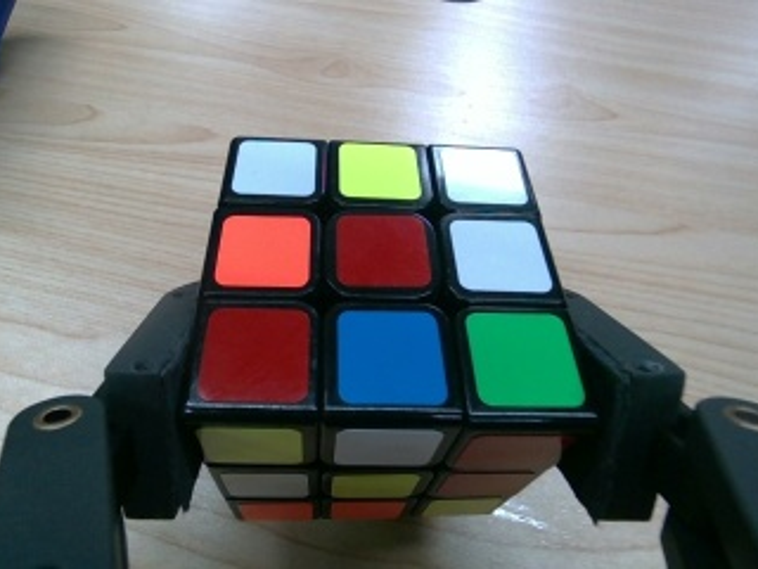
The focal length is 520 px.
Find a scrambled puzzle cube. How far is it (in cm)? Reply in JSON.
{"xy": [387, 321], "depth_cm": 7.3}
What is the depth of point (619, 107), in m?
0.230
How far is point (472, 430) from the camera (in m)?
0.066
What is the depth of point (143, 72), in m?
0.227
